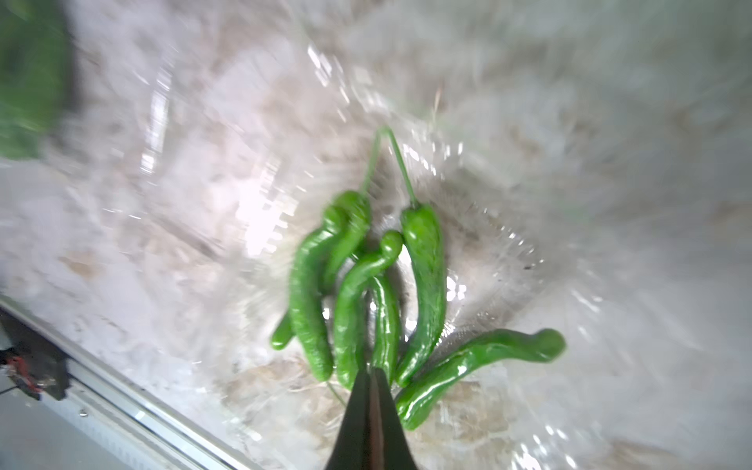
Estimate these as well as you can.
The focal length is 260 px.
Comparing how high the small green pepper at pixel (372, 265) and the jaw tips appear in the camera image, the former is higher.
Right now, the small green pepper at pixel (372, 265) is 4.7 centimetres from the gripper tips.
